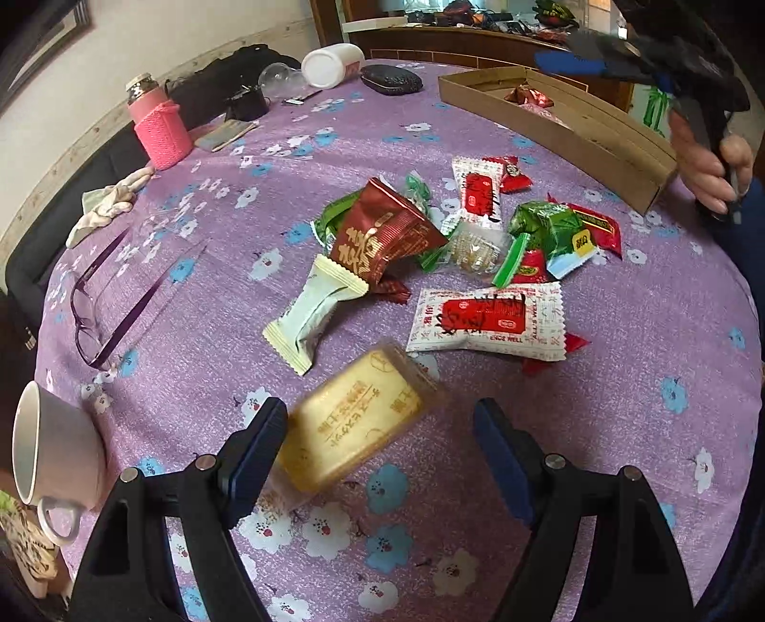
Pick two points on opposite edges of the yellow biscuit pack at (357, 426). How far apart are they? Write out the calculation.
Physical span: about 3.6 cm
Edges: (323, 382), (377, 452)
Span in pixels = sqrt((377 - 323)^2 + (452 - 382)^2) = 88 px
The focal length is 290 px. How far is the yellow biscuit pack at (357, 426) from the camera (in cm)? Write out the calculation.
Distance from the camera = focal length * physical span / span in pixels = 290 * 3.6 / 88 = 11.9 cm
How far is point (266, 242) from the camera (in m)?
0.195
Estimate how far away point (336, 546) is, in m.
0.096
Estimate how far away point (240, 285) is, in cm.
17.6
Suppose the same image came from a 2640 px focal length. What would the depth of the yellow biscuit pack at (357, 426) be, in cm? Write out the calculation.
Distance from the camera = focal length * physical span / span in pixels = 2640 * 3.6 / 88 = 108.0 cm
